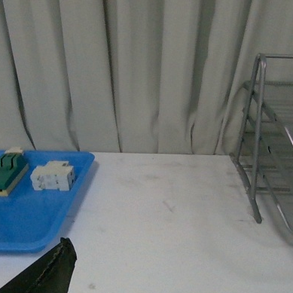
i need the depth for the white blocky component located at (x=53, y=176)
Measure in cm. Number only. 58.5
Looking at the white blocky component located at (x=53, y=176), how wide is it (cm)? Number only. 8.4
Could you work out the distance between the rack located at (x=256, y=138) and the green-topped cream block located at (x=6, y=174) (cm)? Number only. 49.0
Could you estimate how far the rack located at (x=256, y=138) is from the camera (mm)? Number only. 538
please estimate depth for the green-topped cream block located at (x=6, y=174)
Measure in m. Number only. 0.598
